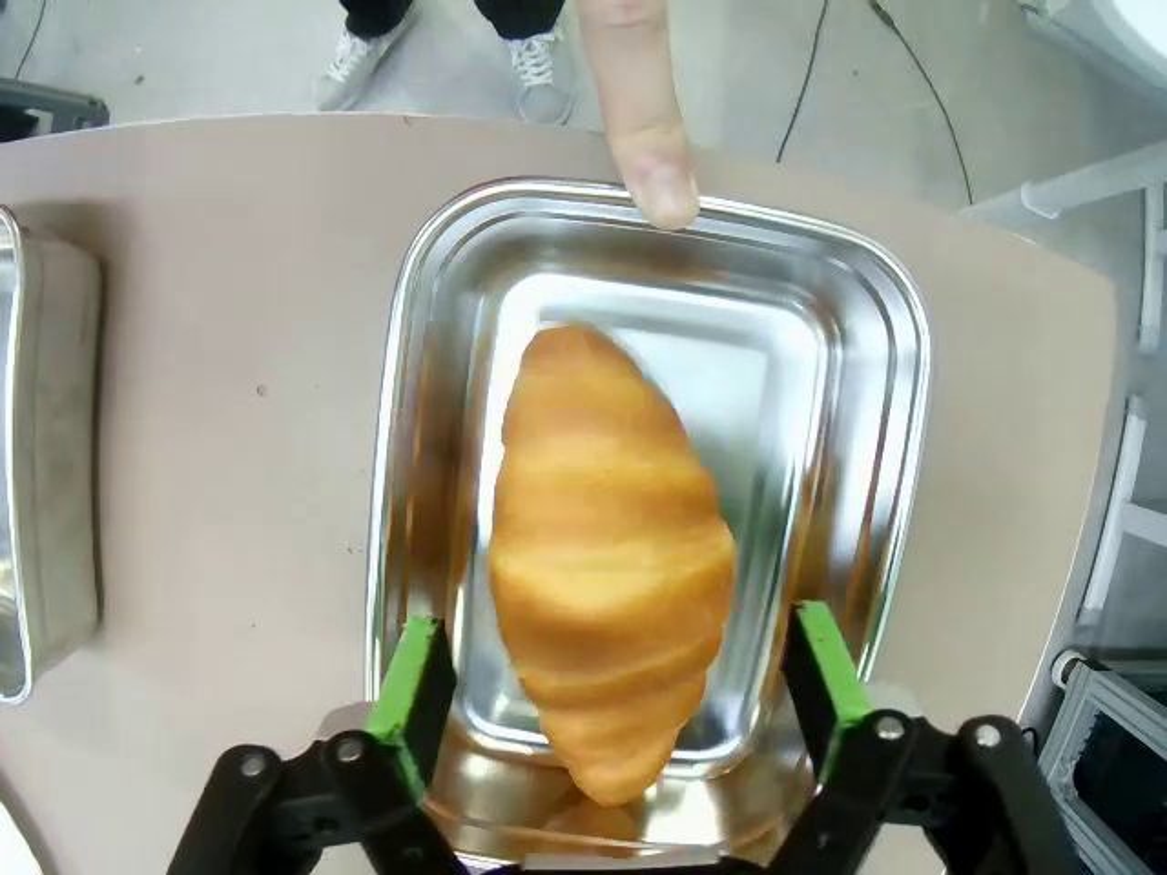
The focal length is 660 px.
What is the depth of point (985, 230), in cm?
18.9
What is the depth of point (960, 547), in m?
0.204
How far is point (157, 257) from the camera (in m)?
0.199
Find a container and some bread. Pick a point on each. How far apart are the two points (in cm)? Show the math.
Container: pixel (872, 365), depth ≈ 16.2 cm
Bread: pixel (613, 566), depth ≈ 15.4 cm
Offset across the image ≈ 8.5 cm
Depth offset = 16.2 − 15.4 = 0.8 cm
Straight-line distance = √(offset across the image² + depth offset²) = √(8.5² + 0.8²) = 8.5 cm
